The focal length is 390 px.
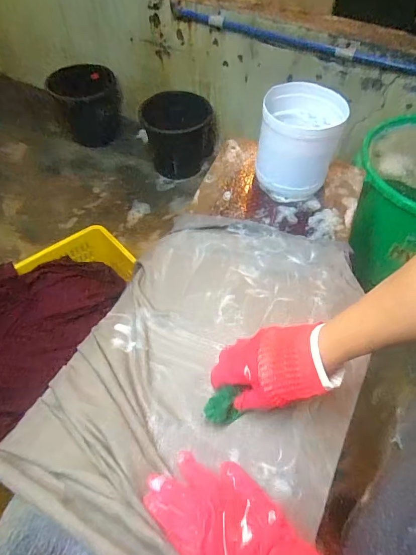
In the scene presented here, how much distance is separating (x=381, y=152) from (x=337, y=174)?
382 millimetres

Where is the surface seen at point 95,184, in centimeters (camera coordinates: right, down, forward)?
(-51.3, -42.5, 176.1)

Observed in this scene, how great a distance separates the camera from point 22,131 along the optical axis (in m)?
1.94

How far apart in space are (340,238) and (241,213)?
20.0 centimetres

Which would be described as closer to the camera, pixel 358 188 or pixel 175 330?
pixel 175 330

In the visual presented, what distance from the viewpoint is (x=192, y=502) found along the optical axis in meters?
0.46

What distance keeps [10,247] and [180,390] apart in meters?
1.26

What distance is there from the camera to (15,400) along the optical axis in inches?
37.95

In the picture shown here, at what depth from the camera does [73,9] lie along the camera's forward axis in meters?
1.61

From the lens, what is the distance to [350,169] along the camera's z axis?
2.826 ft

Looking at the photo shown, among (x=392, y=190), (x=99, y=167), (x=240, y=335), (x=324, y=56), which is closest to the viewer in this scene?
(x=240, y=335)

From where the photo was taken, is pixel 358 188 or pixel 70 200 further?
pixel 70 200

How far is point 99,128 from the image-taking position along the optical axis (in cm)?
188.2

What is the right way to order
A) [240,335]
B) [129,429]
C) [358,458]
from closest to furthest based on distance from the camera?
[129,429] < [240,335] < [358,458]

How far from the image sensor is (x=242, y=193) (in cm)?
82.2

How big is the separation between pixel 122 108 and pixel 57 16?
0.43 meters

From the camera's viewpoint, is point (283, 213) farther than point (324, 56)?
No

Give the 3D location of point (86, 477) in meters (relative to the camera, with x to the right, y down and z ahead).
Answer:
(-0.154, 0.252, 0.486)

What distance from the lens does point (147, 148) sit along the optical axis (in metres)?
1.89

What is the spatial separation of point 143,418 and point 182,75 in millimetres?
1542

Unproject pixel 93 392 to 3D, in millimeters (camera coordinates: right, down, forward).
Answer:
(-164, 165, 552)

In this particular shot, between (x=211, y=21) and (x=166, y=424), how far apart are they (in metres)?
1.49

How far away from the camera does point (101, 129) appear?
6.190ft
